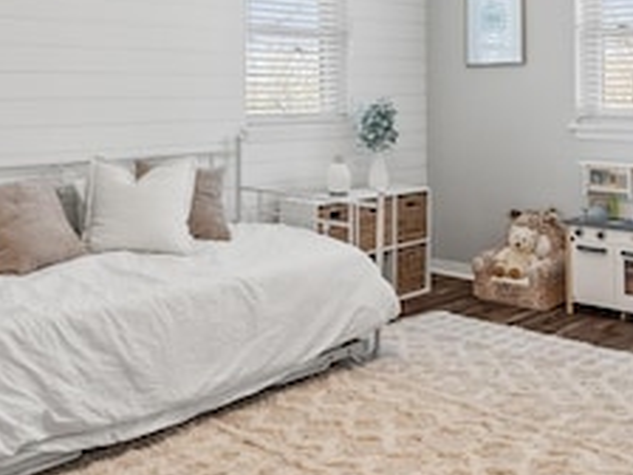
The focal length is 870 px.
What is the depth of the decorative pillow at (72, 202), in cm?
402.7
